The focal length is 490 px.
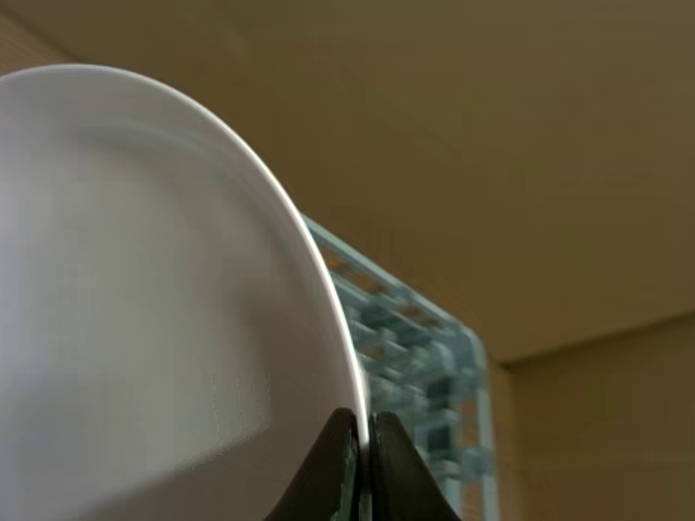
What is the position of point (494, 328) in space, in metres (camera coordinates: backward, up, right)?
(-0.737, -0.103, 0.224)

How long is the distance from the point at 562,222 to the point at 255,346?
49.5 centimetres

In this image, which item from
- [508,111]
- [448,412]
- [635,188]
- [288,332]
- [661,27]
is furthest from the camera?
[448,412]

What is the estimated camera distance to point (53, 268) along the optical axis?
0.14 meters

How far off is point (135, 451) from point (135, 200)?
0.07 meters

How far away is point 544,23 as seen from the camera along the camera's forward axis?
0.37 meters

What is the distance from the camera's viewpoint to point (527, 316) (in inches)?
27.59

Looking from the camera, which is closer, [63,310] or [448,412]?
[63,310]

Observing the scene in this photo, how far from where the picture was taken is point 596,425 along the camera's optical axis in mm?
701

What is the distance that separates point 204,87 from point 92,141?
0.34 metres

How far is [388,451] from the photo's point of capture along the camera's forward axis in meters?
0.07

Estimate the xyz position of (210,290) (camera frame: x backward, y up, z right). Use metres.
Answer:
(-0.137, -0.008, -0.038)

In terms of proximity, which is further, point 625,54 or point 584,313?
point 584,313

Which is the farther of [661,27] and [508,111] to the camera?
[508,111]

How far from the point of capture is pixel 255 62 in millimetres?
425

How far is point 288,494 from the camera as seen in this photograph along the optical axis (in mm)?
62

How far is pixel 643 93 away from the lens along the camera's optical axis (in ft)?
1.34

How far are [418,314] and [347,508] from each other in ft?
1.62

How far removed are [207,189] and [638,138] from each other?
449mm

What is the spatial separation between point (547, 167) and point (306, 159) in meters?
0.24

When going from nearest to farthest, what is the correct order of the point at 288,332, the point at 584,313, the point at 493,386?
the point at 288,332
the point at 584,313
the point at 493,386

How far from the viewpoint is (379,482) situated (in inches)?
2.65

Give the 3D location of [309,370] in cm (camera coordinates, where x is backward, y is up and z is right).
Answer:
(-12.5, -2.8, -0.9)
